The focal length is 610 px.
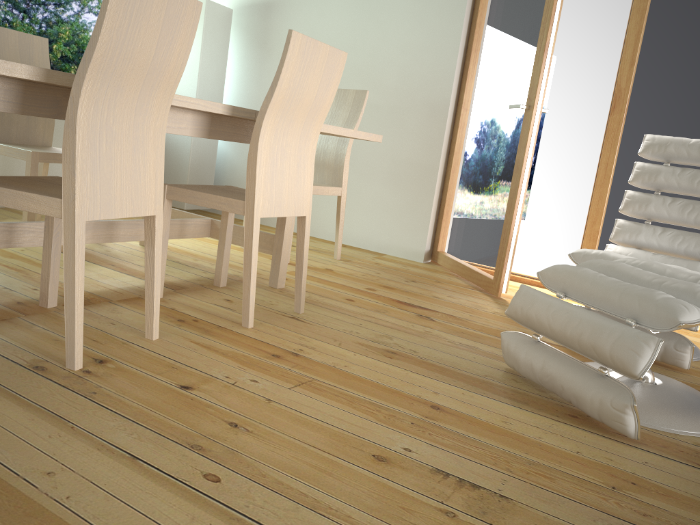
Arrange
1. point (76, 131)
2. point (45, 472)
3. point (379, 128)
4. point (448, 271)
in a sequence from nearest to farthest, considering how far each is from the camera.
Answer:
1. point (45, 472)
2. point (76, 131)
3. point (448, 271)
4. point (379, 128)

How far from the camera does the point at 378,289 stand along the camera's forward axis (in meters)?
3.03

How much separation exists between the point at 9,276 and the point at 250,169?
3.49 ft

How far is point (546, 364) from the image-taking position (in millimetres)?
1870

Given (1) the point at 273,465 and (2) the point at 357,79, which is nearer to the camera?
(1) the point at 273,465

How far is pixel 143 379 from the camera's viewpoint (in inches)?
62.4

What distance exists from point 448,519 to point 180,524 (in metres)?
0.50

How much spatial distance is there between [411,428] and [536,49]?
7.54ft

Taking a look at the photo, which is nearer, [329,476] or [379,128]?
[329,476]

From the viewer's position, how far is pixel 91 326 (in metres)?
1.91

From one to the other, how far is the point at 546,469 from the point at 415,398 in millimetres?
420

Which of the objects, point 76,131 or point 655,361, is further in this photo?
point 655,361

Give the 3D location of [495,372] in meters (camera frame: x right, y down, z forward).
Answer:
(0.49, 0.43, 2.04)

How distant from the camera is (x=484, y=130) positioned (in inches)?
141

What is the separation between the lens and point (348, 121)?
3.57 metres

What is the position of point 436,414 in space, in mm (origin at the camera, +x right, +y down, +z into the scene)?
(234, 460, 1637)

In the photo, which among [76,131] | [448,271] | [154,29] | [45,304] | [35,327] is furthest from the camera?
[448,271]

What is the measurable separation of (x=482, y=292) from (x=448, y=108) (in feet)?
4.09

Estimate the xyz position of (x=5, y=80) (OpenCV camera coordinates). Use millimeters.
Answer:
(-908, -433, 1599)

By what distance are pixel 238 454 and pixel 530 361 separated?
103cm

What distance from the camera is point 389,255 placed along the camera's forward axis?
13.5 ft

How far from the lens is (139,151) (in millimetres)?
1716

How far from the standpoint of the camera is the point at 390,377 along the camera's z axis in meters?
1.86
